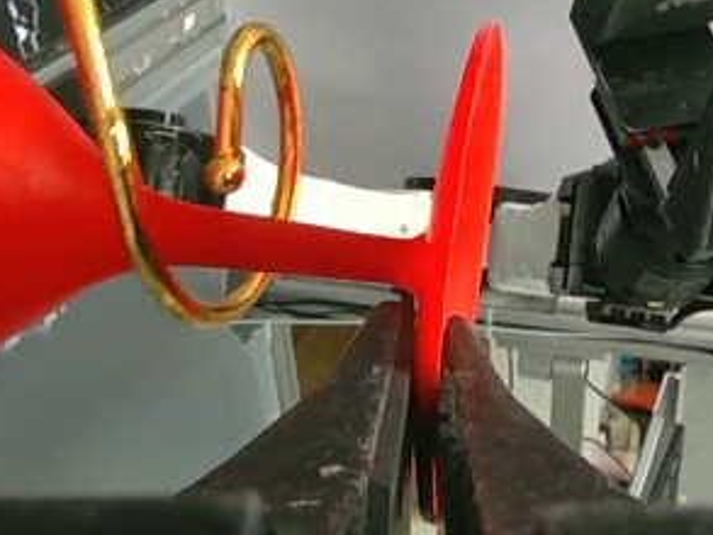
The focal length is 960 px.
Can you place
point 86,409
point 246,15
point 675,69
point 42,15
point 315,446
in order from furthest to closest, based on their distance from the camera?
point 246,15 > point 86,409 > point 42,15 > point 675,69 > point 315,446

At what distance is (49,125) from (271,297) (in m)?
0.76

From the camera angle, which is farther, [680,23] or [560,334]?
[560,334]

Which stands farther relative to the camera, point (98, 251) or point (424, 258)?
point (98, 251)

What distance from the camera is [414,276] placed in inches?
5.19

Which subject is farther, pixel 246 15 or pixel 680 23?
pixel 246 15

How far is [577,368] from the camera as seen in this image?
83.9 cm

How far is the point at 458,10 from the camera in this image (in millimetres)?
729

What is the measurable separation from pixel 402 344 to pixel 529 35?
0.64 m

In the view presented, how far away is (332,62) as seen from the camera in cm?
79.8

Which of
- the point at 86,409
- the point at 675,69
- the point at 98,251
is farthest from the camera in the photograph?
the point at 86,409

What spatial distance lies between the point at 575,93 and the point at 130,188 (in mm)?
646

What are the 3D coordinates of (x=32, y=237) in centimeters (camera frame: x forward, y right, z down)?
(14.5, -4.8, -0.5)

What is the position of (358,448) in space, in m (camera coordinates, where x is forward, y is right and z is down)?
(0.087, 0.000, 0.016)

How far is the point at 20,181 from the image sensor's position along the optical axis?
0.472 ft

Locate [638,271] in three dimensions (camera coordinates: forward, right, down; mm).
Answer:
(406, 123, 2)

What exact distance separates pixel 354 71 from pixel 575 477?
739 mm

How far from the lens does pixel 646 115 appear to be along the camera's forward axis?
32.3 cm

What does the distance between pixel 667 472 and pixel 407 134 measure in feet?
1.14

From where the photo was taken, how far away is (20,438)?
642 mm

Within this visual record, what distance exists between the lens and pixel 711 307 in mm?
437

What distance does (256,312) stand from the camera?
36.06 inches

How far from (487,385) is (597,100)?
10.16 inches
